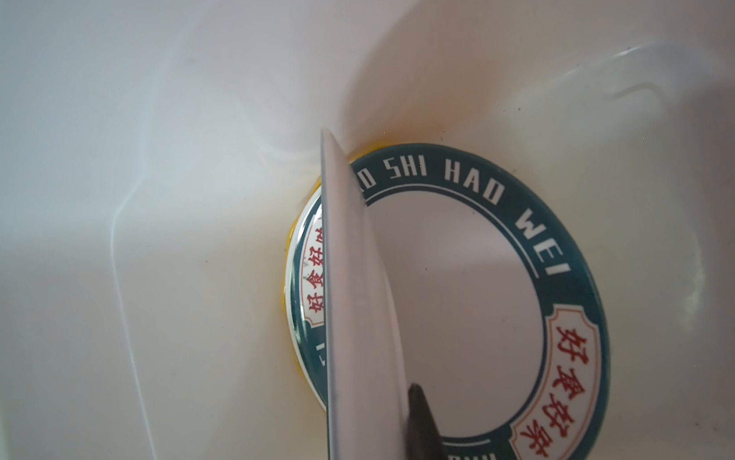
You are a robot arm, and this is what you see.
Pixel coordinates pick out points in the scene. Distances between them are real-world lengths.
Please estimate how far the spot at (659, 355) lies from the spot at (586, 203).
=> ~7.8 cm
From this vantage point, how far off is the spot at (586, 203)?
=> ~14.7 cm
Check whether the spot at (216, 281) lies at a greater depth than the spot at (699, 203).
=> Yep
